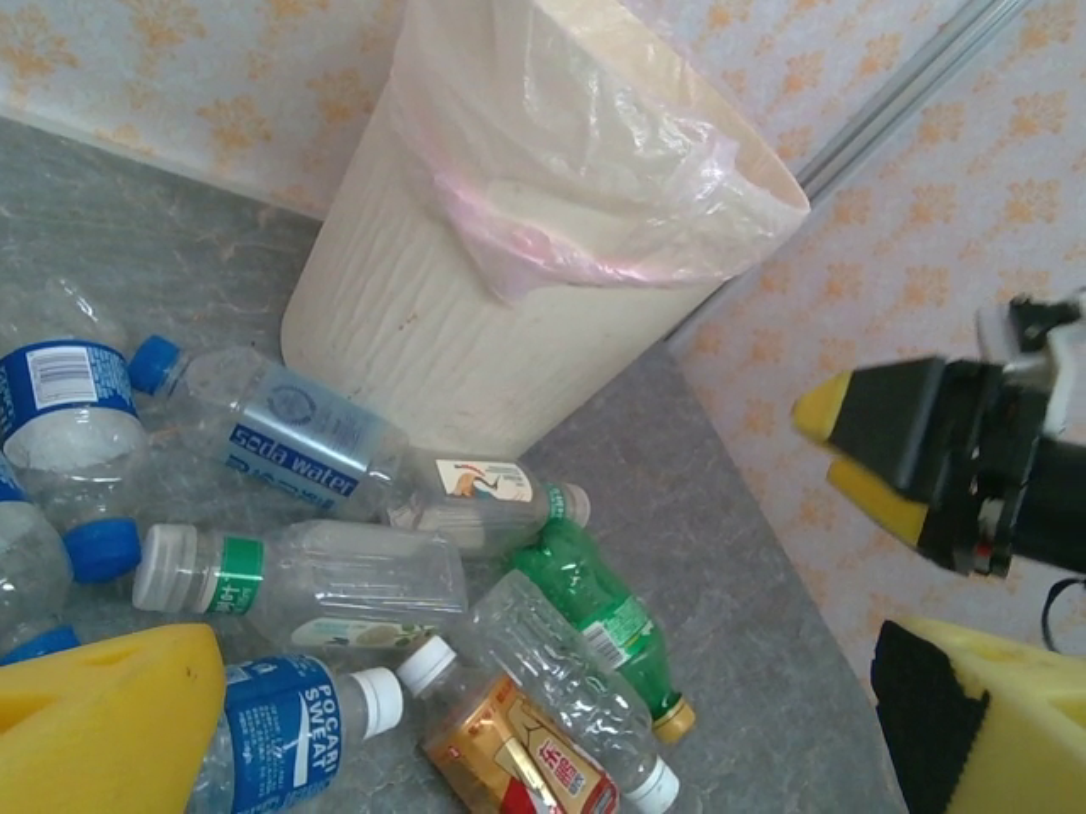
Operator: Give me the width of the blue-labelled bottle seen at (x=243, y=411), please. Reply in plain English.
Robot: I'd put it at 6.5 centimetres.
Operator: Distance of the blue label seen at (x=284, y=719) relative to the blue-labelled bottle seen at (x=243, y=411)? Reply in plain English.
Robot: It comes to 16.9 centimetres.
Operator: Estimate the physical length of the blue-labelled bottle seen at (x=243, y=411) from the picture. Reply in plain English.
Robot: 15.6 centimetres end to end.
